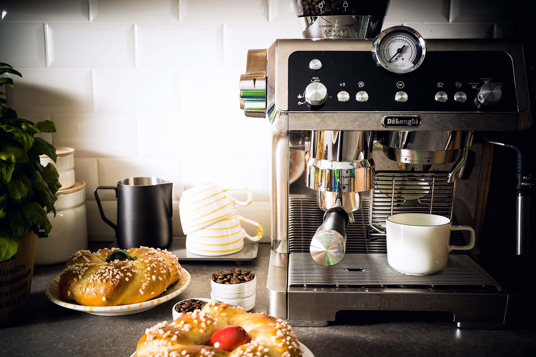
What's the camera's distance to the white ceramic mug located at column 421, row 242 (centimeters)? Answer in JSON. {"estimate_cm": 94.5}
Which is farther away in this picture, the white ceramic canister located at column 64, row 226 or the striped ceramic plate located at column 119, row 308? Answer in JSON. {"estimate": "white ceramic canister"}
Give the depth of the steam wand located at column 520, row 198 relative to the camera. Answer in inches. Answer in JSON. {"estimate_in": 37.0}
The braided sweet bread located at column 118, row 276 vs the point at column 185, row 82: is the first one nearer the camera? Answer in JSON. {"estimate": true}
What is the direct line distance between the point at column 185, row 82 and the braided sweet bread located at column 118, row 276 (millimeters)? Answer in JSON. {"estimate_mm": 461}
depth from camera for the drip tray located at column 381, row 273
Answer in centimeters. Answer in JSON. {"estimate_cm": 96.7}
